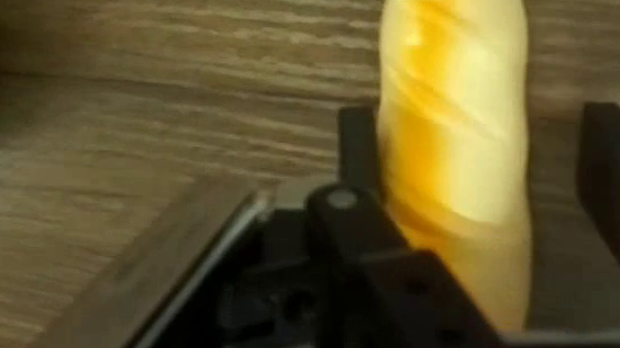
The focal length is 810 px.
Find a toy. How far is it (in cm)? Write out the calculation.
Pixel: (454, 83)
Endpoints: (376, 136), (528, 132)
Apparent span = sqrt((528 - 376)^2 + (136 - 132)^2) = 152 px
Physical span ≈ 3.0 cm
Depth = focal length * physical span / apparent span = 810 * 3.0 / 152 = 16.0 cm
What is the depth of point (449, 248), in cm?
10.7
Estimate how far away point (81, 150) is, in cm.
20.5
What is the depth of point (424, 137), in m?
0.155
